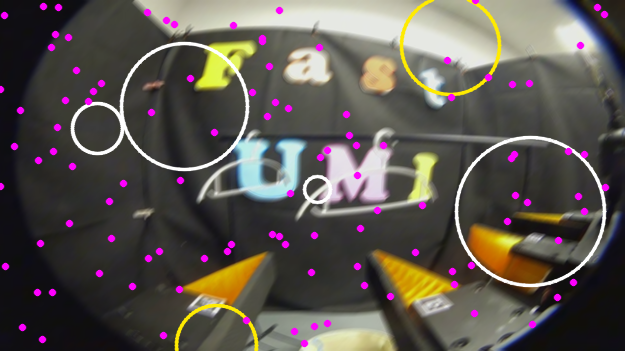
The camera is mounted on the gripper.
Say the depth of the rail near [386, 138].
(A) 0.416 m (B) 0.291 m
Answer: A
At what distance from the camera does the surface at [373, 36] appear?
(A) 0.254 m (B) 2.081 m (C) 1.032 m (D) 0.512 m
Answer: C
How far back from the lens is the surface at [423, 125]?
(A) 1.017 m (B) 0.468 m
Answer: A
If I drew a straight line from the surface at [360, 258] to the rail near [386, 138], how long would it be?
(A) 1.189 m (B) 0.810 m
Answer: B
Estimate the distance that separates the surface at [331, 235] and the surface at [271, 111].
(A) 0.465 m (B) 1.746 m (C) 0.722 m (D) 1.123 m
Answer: C
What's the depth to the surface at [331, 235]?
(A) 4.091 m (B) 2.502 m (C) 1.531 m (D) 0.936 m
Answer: D
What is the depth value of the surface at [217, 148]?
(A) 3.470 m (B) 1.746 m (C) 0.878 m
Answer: C
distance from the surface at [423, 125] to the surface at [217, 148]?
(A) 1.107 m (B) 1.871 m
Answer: A
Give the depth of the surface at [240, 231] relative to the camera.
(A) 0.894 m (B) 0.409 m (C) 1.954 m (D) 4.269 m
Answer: A
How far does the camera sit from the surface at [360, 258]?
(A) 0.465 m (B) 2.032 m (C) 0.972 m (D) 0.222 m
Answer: C
